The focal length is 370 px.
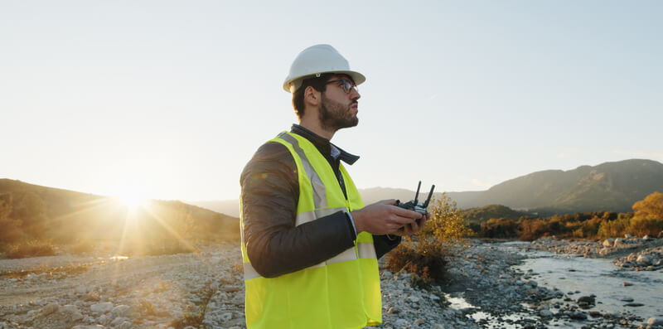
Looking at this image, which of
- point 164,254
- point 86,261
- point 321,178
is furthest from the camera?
point 164,254

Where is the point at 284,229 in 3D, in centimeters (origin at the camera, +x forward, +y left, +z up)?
(142, 18, -25)

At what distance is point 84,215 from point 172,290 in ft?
140

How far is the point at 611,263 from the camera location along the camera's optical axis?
56.6 feet

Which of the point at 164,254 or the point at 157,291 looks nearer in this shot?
the point at 157,291

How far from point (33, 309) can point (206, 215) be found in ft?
133

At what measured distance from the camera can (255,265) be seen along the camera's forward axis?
1.42 meters

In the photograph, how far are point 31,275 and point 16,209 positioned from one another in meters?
21.4

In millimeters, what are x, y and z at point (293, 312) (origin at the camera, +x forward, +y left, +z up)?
(1531, 154, -608)

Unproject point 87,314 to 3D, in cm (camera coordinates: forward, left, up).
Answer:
(686, 448, -275)

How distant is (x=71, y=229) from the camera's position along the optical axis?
34344mm

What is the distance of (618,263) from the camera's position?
16969mm

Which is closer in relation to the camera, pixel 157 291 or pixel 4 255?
pixel 157 291

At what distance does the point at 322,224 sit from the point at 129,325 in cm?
638

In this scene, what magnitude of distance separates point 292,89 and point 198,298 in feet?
27.2

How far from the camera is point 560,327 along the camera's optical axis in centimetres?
852

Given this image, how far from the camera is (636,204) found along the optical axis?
27562 mm

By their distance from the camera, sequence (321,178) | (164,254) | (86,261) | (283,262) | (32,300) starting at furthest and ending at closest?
(164,254) → (86,261) → (32,300) → (321,178) → (283,262)

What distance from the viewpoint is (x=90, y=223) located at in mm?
39969

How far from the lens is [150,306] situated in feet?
23.8

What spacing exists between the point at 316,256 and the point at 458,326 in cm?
850

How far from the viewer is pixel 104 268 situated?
1500cm

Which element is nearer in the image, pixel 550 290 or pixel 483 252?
pixel 550 290
